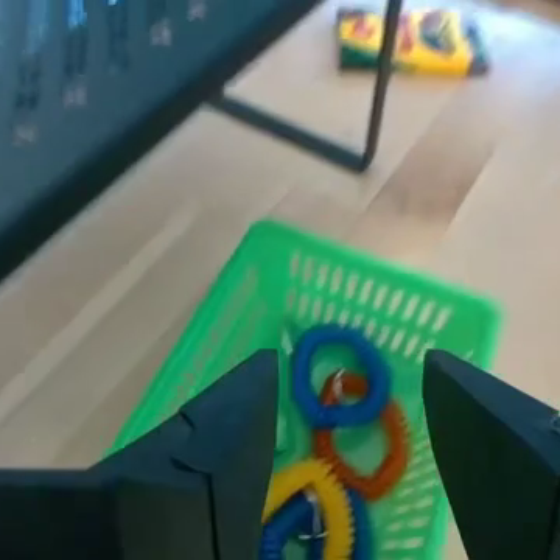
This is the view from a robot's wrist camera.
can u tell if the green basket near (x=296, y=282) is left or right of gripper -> Left.
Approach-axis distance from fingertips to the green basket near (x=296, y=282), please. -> 132 millimeters.
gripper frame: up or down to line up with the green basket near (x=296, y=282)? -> Down.
